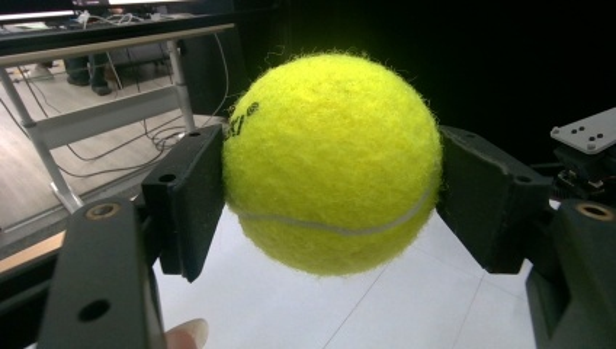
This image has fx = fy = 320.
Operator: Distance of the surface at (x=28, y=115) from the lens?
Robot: 1.404 metres.
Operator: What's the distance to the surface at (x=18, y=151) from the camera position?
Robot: 2.081 metres.
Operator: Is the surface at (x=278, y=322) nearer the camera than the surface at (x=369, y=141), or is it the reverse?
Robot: The surface at (x=369, y=141).
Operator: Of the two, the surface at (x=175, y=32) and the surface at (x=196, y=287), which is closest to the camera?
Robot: The surface at (x=196, y=287).
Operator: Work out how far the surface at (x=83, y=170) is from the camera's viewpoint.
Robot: 1.866 metres.
